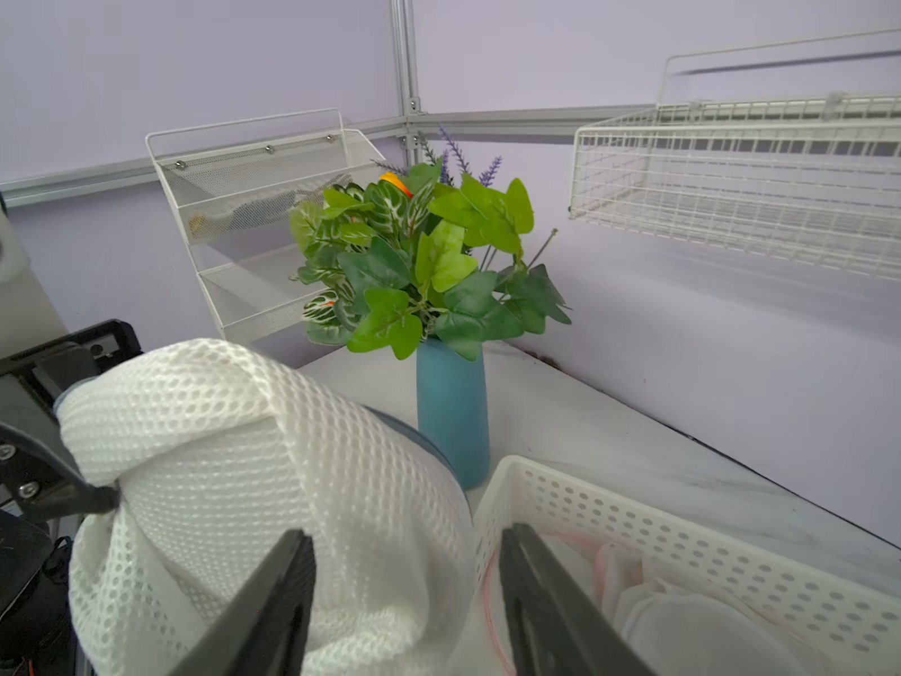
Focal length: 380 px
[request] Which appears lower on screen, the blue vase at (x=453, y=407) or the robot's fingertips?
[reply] The robot's fingertips are lower in the picture.
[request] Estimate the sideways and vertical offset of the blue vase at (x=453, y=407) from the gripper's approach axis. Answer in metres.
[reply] The gripper should go 0.055 m right and 0.186 m down.
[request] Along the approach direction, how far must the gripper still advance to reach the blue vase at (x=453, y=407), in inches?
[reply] The blue vase at (x=453, y=407) is 11.8 in ahead.
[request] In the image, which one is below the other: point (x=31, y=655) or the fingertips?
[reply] In the image, point (x=31, y=655) is below the fingertips.
